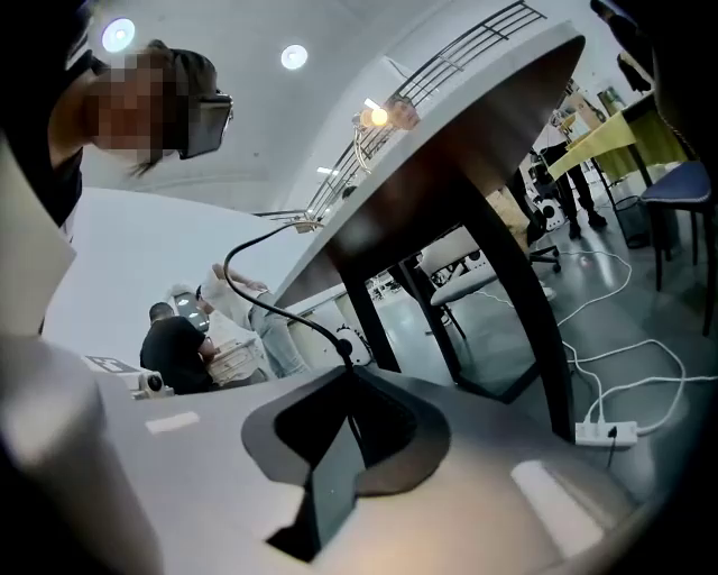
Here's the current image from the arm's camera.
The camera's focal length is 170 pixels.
**How much distance separates the camera from the spot at pixel (374, 201)?
[a] 80 mm [b] 154 mm**
[b]

**What is the distance between the spot at pixel (201, 349) and the spot at pixel (374, 201), measured point to point?
[a] 406 mm [b] 693 mm [c] 1184 mm**
[c]

**How much distance separates the camera from the spot at pixel (460, 265)?
[a] 461 mm [b] 2083 mm [c] 217 mm [d] 980 mm**
[b]

**Which sits further from the lens, the spot at pixel (248, 343) or the spot at pixel (201, 349)?
[a] the spot at pixel (248, 343) [b] the spot at pixel (201, 349)**
[a]

